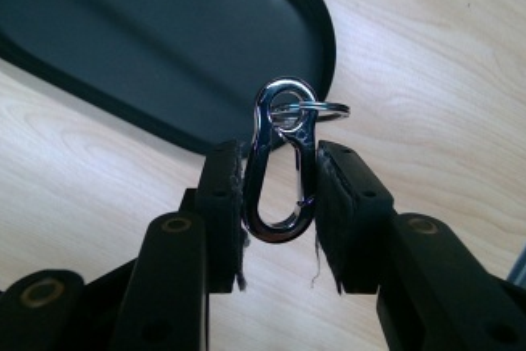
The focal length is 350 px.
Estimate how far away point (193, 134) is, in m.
0.280
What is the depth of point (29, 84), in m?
0.269
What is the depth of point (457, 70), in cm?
29.2
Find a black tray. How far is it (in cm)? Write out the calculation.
Pixel: (161, 39)
Edges: (4, 58), (333, 58)
Span in the image = 333 - 4 = 329 px
Actual span ≈ 25.4 cm
Distance from the camera = focal length · actual span / span in the image = 350 · 25.4 / 329 = 27.0 cm
